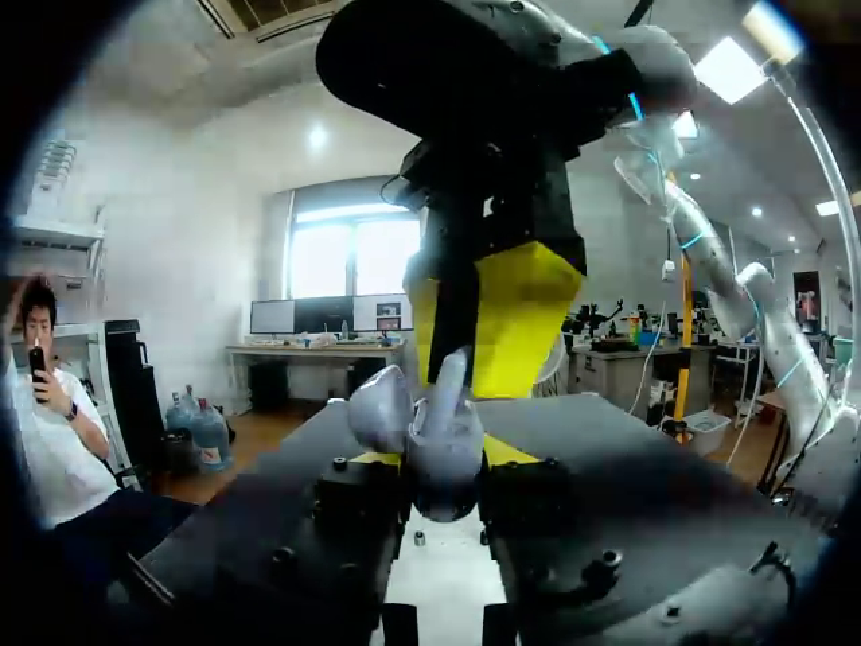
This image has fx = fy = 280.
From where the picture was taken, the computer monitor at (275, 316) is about 2541mm away.
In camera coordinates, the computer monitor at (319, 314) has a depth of 2557mm.
